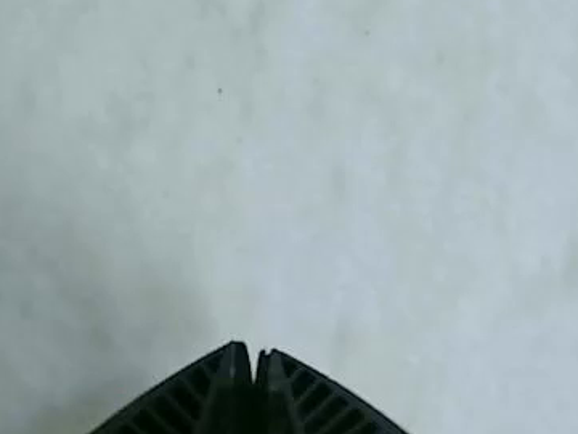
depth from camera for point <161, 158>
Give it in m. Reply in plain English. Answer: Point <161, 158> appears at a camera distance of 0.157 m.
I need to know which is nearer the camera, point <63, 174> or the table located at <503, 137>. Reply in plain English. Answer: Of point <63, 174> and the table located at <503, 137>, the shallower in depth is point <63, 174>.
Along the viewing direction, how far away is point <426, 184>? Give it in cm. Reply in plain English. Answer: The distance between the lens and point <426, 184> is 18.0 cm.
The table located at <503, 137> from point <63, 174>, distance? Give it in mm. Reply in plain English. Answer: The table located at <503, 137> and point <63, 174> are 109 mm apart.
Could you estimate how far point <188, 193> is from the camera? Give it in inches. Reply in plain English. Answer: Seen from the camera, point <188, 193> lies at a depth of 6.2 in.
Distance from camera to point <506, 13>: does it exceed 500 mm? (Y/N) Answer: N
